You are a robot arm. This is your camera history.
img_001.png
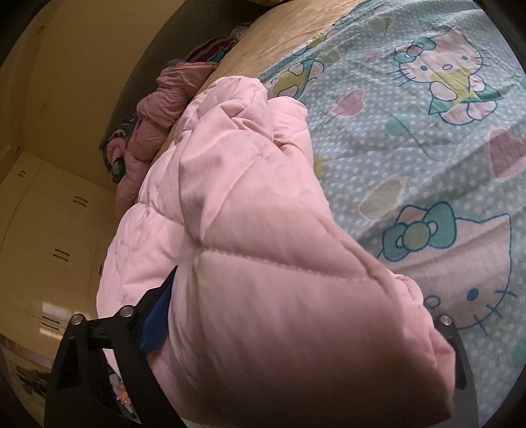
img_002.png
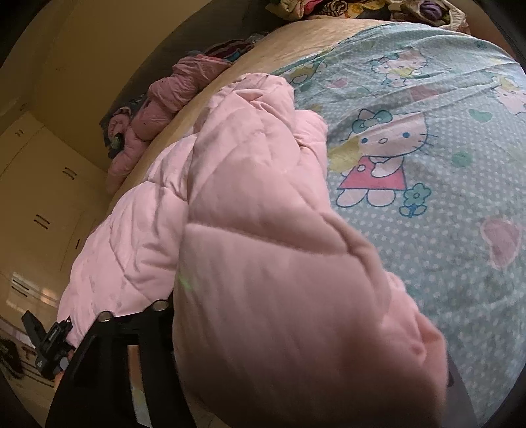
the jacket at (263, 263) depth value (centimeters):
6
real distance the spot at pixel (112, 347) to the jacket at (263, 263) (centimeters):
7
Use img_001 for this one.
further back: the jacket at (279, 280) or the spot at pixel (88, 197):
spot at pixel (88, 197)
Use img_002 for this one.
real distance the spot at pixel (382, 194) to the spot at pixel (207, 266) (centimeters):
12
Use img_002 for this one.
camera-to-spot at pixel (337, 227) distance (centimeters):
6
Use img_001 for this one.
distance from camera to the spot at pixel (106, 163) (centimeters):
134
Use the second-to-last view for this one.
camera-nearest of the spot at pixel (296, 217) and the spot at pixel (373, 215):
spot at pixel (296, 217)
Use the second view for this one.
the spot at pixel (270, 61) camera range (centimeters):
51
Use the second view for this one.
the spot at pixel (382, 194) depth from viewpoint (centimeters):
12
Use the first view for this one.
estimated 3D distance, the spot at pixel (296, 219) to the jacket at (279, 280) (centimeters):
2
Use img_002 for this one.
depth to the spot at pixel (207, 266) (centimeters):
7
